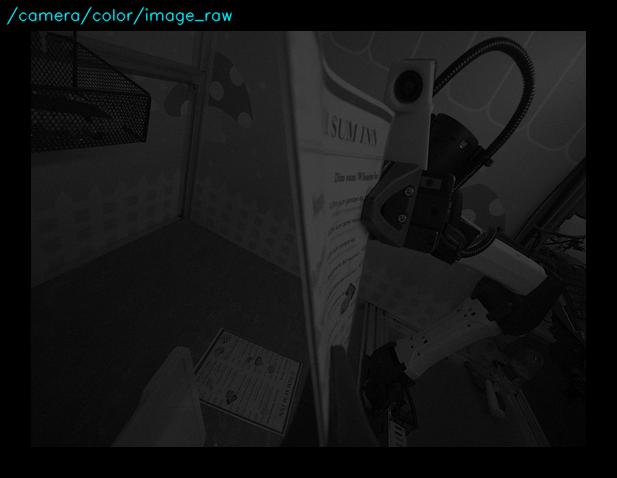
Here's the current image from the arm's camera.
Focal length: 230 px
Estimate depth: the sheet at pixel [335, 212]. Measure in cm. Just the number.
11.0
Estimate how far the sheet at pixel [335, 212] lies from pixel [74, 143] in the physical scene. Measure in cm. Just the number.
43.2
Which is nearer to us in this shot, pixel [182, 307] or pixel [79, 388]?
pixel [79, 388]
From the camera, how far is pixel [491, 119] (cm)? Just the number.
52.4
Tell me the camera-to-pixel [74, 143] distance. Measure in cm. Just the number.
35.0
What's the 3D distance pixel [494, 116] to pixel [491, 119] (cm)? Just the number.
0.9
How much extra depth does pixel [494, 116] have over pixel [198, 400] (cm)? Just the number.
16.2
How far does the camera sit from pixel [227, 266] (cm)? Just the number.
74.5
